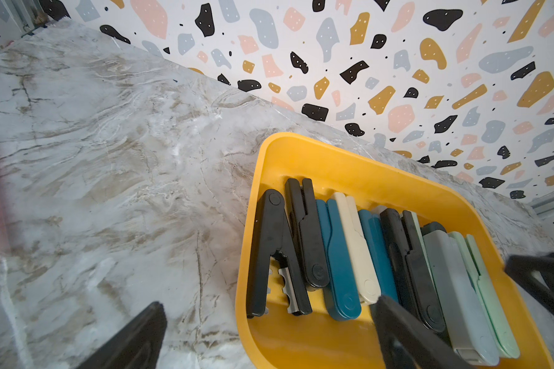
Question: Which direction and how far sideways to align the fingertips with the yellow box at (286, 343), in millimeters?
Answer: About 21 millimeters right, I think.

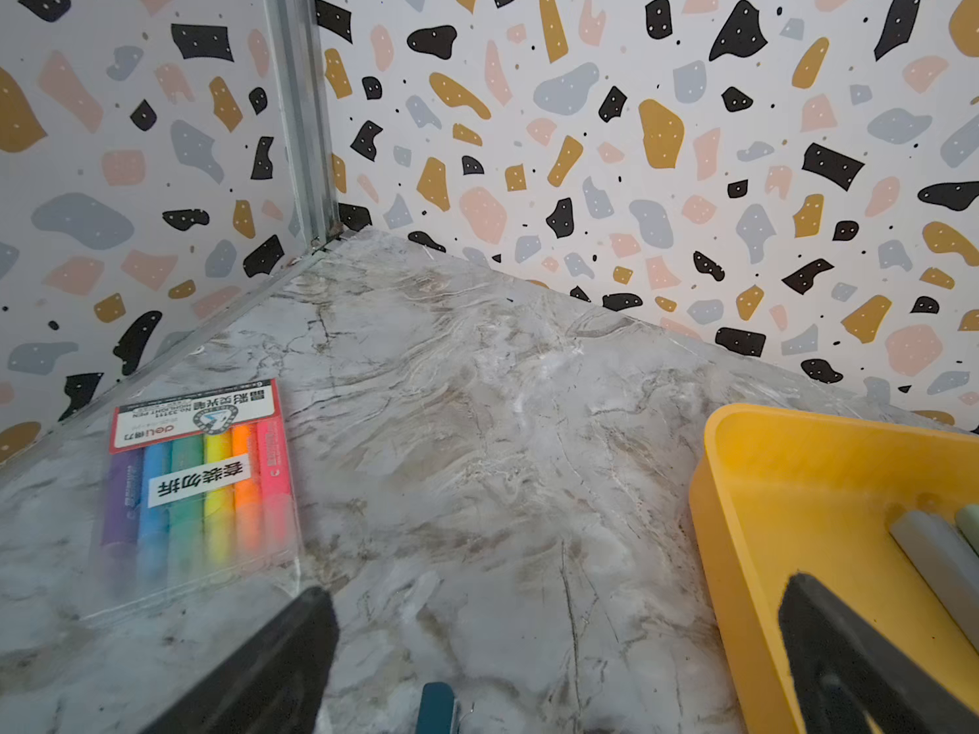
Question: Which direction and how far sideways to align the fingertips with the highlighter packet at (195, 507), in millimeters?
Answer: About 203 millimeters left, I think.

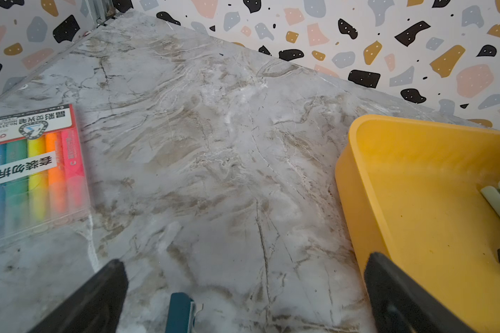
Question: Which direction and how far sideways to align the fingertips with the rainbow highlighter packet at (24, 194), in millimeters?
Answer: About 191 millimeters left, I think.

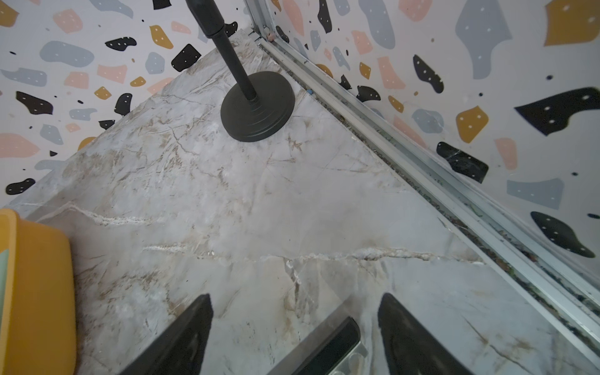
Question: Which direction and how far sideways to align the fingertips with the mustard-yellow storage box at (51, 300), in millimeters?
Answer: About 276 millimeters left, I think.

